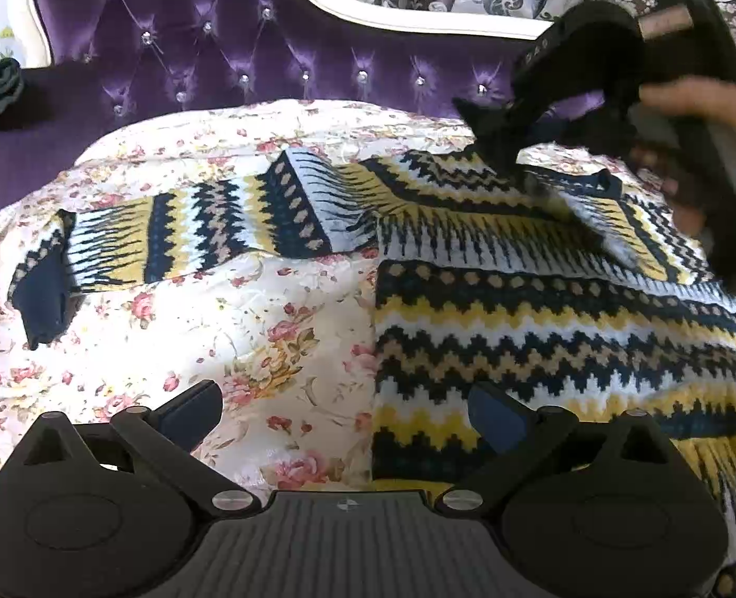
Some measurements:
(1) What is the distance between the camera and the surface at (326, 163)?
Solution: 32.6 cm, roughly.
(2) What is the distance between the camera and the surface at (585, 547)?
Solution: 4.4 cm, roughly.
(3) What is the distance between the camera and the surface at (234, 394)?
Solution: 19.4 cm, roughly.
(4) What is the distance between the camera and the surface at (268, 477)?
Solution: 13.6 cm, roughly.
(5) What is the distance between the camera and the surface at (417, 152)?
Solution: 37.5 cm, roughly.
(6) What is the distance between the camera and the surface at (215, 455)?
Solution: 14.0 cm, roughly.
